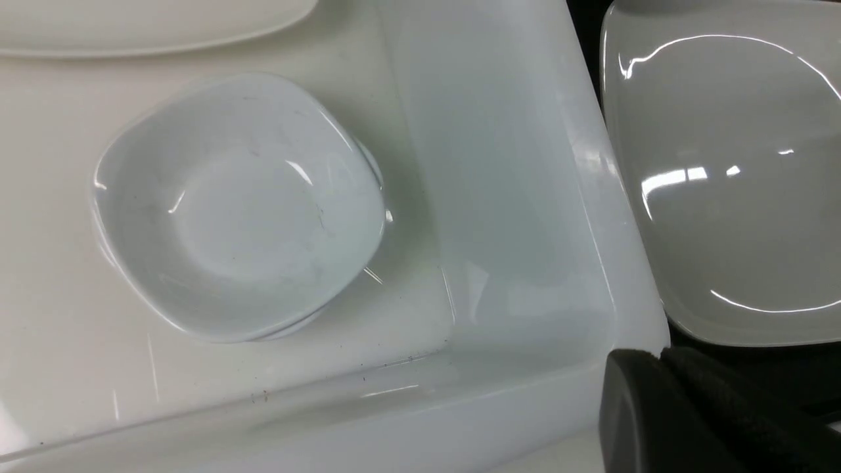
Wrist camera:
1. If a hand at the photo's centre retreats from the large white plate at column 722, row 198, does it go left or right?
left
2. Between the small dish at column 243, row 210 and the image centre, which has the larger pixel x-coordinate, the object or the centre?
the centre
